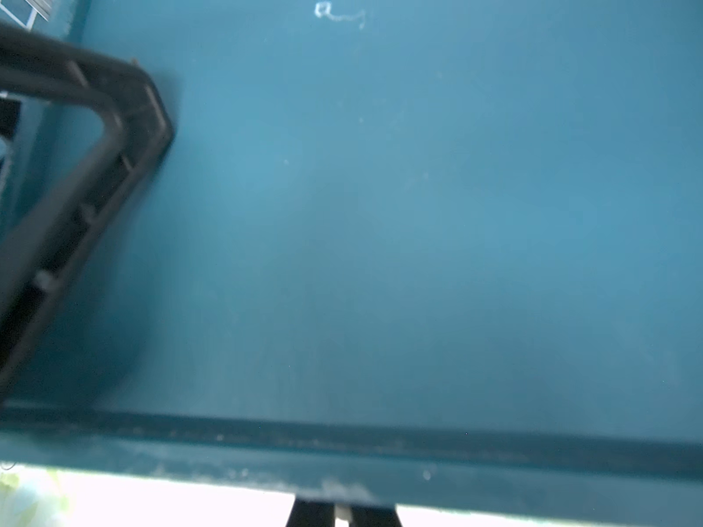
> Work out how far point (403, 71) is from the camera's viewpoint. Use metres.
That's 0.07 metres.
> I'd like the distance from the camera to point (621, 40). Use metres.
0.07 metres from the camera.
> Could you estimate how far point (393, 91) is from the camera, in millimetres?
It's 74 millimetres away.
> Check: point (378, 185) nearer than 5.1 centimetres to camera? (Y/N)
N
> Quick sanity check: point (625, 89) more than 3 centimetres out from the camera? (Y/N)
Y
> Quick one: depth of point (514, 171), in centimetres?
It's 7 centimetres away.
